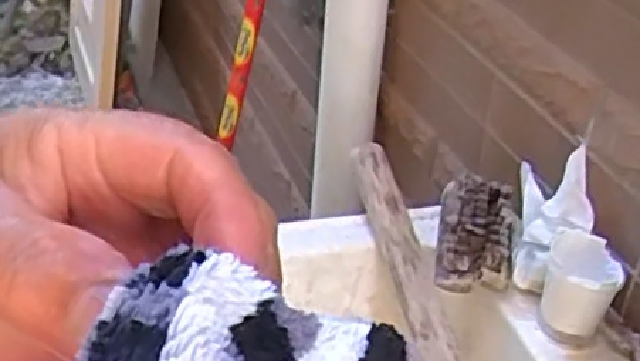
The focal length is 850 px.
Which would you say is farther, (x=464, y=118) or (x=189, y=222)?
(x=464, y=118)

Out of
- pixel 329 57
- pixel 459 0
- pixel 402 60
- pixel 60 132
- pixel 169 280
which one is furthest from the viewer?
pixel 329 57

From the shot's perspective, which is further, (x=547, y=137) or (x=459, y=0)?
(x=459, y=0)

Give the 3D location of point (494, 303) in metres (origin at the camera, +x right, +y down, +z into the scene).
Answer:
(0.144, 0.102, 0.698)

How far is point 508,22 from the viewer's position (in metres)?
0.774

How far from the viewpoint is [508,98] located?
820mm

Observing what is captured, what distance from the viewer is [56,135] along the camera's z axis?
0.196m

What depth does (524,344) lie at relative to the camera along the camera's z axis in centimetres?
68.2

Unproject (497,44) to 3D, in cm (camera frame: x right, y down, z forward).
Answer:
(17.1, -13.1, 80.9)

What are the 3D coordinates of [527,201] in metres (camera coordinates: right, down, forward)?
(0.185, 0.018, 0.751)

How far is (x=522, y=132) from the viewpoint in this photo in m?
0.800

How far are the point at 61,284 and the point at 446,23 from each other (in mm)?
795

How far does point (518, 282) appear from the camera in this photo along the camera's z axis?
71.6cm

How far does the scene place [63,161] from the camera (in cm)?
19.4

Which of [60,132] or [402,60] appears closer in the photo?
[60,132]

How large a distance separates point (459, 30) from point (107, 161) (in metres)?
0.738

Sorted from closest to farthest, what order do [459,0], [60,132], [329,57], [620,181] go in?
[60,132]
[620,181]
[459,0]
[329,57]

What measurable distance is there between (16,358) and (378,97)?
36.31 inches

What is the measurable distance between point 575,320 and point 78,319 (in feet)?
1.808

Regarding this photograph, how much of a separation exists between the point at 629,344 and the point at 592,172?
0.465 feet

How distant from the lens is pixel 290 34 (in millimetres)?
1404

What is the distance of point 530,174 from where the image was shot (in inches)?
29.39

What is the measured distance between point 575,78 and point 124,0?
5.819ft
